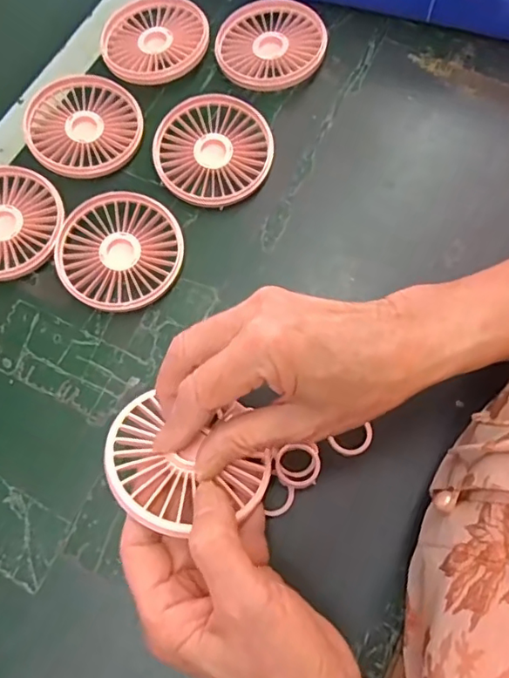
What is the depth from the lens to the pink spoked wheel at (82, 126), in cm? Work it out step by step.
Edges: (23, 126), (143, 126)
Real size across the view ≈ 9.3 cm
Apparent size = 143 - 23 = 120 px
Focal length ≈ 550 px
Distance from the camera = focal length · real size / apparent size = 550 · 9.3 / 120 = 42.6 cm
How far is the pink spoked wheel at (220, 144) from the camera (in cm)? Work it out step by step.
Edges: (152, 151), (274, 151)
Real size across the view ≈ 9.2 cm
Apparent size = 274 - 152 = 122 px
Distance from the camera = focal length · real size / apparent size = 550 · 9.2 / 122 = 41.5 cm
